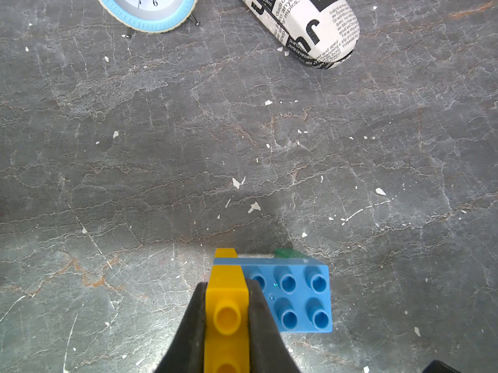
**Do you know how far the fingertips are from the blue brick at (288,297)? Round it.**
4 centimetres from the fingertips.

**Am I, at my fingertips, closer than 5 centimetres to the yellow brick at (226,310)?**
Yes

